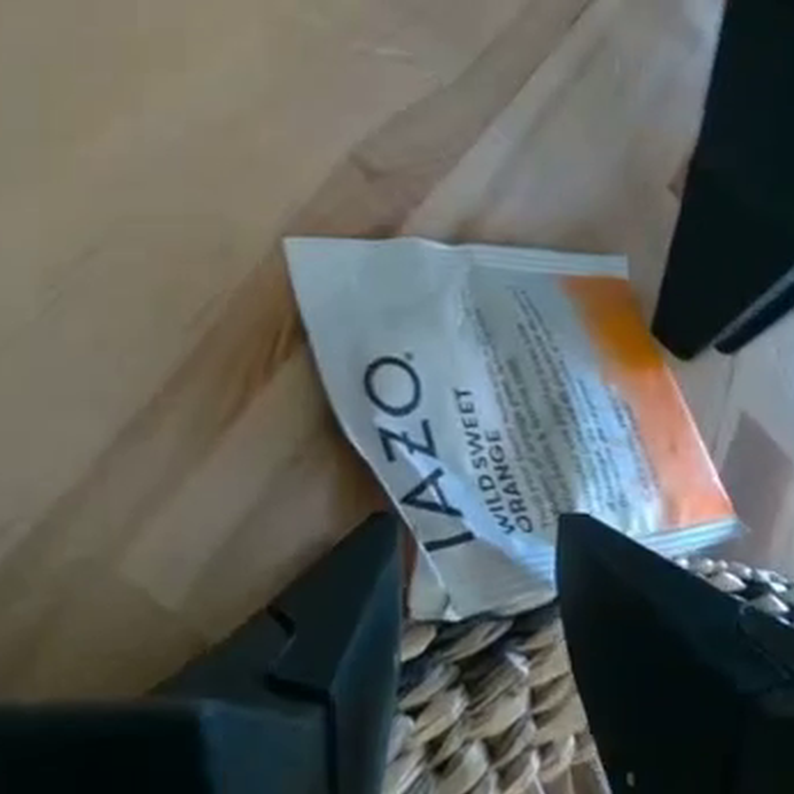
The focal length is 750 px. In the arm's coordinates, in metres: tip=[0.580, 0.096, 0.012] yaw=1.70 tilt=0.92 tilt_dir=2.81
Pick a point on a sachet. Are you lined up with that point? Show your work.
Sachet: at (441, 584)
Going straight down, the gripper lands at: (485, 544)
Offset right in the image ≈ -0.007 m
Offset up in the image ≈ -0.006 m
Image right, in the arm's axes = (cos(yaw), sin(yaw)) = (cos(1.70), sin(1.70)) = (-0.129, 0.992)
Image up, in the arm's axes = (-sin(yaw), cos(yaw)) = (-0.992, -0.129)
Move = offset right * image right + offset up * image up = -0.007 * (-0.129, 0.992) + (-0.006) * (-0.992, -0.129) = (0.007, -0.006) m
Goal = tip + move = (0.580, 0.096) + (0.007, -0.006) = (0.587, 0.090) m
Distance to move = sqrt(0.007^2 + (-0.006)^2) = 0.009 m
Lined up (within 0.02 m)? 0.009 < 0.02, so yes
